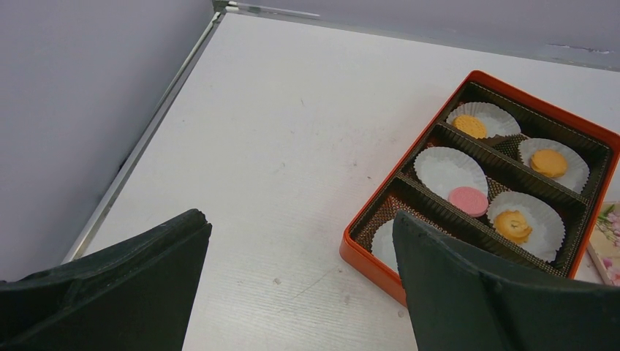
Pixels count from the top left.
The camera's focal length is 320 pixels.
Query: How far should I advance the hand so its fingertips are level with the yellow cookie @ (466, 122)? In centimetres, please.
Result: 26.5 centimetres
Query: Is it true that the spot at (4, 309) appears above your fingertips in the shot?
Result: no
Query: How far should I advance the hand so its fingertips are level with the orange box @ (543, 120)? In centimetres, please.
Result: 24.9 centimetres
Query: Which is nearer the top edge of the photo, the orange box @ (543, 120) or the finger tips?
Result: the orange box @ (543, 120)
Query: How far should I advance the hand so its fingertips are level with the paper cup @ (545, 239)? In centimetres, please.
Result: 9.8 centimetres
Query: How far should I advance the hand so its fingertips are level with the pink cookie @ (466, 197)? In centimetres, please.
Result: 14.9 centimetres
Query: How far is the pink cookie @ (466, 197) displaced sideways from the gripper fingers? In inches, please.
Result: right by 7.8 inches
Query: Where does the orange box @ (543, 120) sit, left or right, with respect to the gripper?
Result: right
